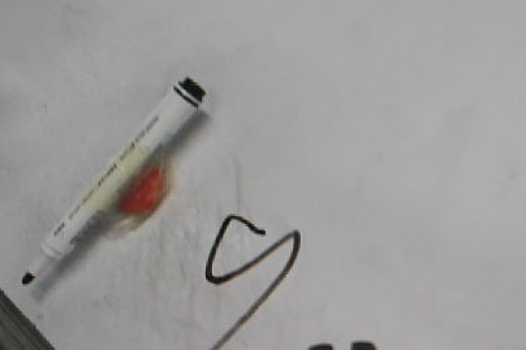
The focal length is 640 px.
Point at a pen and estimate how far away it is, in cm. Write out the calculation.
Position in the image: (176, 108)
Edges: (22, 281), (197, 84)
Size in the image = √((197 - 22)² + (281 - 84)²) = 264 px
True size ≈ 13.8 cm
Distance from the camera = focal length × true size / size in the image = 640 × 13.8 / 264 = 33.5 cm
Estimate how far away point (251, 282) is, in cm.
31.3
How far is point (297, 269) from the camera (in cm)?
30.7
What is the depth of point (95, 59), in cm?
38.2
